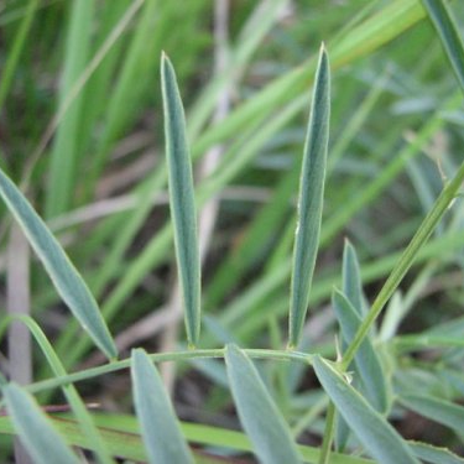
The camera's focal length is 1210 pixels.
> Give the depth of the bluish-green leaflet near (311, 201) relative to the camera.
About 10.2 cm.
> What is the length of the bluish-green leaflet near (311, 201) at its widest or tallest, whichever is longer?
About 2.5 cm.
